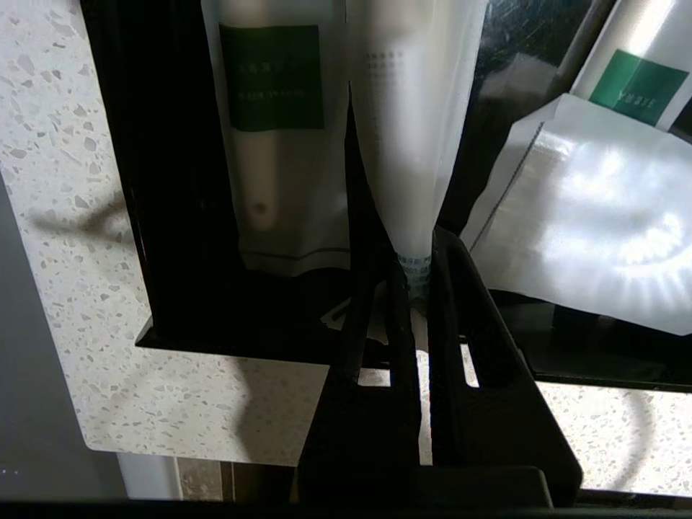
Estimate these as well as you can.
what's the real distance the white square sachet @ (634, 231) to the green-labelled packet @ (269, 107)
Measure in centimetres. Answer in a sentence.
Answer: The segment joining the white square sachet @ (634, 231) and the green-labelled packet @ (269, 107) has a length of 11.2 cm.
Tell me the distance from the viewpoint to the spot at pixel (581, 434). Measure in centimetres. Answer in a sentence.
Answer: In this image, the depth of the spot at pixel (581, 434) is roughly 23.6 cm.
Give me the range from the camera to the white square sachet @ (634, 231). Measure in centimetres. Answer in a sentence.
Answer: The distance from the camera to the white square sachet @ (634, 231) is 13.3 cm.
Any idea how far the spot at pixel (581, 434) is from the spot at pixel (670, 46) in centimetres? Reply in plain English.
Answer: Straight-line distance, the spot at pixel (581, 434) to the spot at pixel (670, 46): 19.2 cm.
